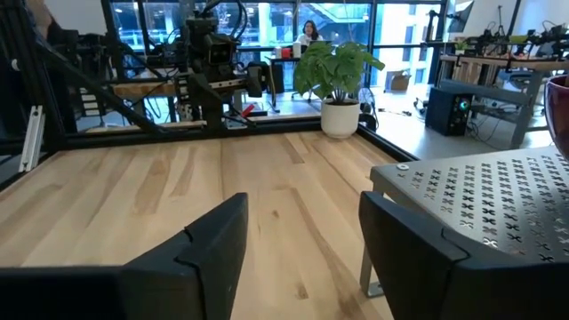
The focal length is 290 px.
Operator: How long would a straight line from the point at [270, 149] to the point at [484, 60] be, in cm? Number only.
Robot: 331.6
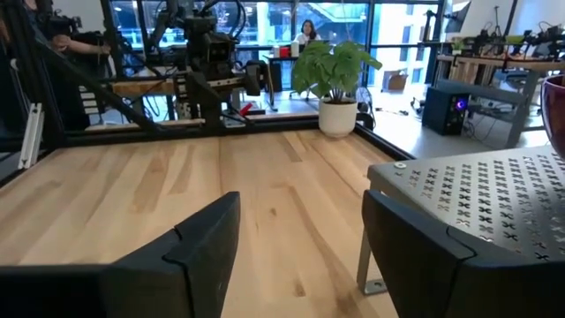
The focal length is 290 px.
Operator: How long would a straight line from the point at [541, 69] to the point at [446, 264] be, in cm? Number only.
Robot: 345.7
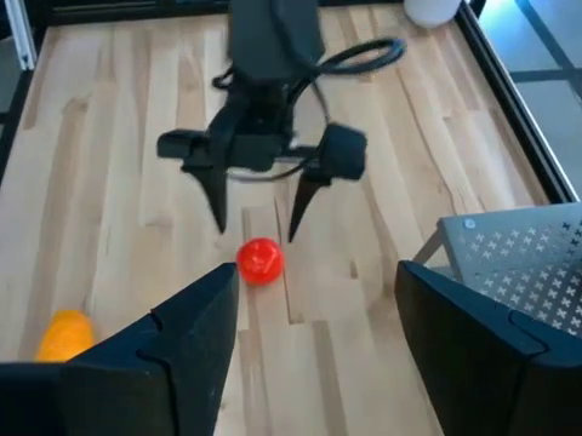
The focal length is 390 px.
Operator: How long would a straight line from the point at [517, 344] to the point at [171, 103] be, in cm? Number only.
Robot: 60.7
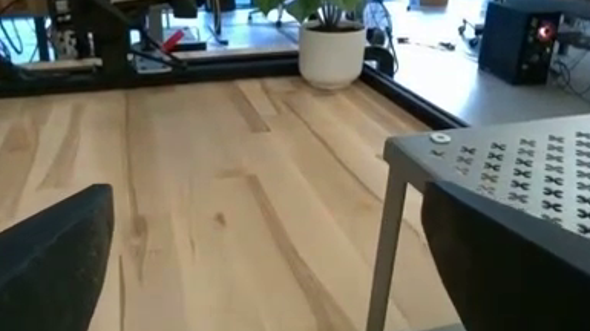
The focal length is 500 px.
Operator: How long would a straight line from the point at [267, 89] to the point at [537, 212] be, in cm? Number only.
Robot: 55.5
